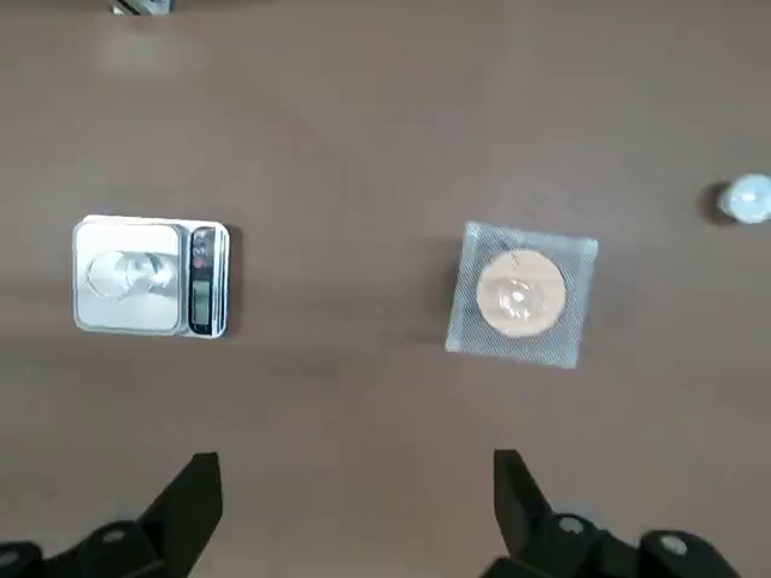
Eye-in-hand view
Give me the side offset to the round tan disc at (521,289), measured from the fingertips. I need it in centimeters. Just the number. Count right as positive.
13.4
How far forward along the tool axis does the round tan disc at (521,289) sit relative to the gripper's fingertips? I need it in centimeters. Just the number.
29.2
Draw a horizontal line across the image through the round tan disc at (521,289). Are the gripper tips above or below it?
below
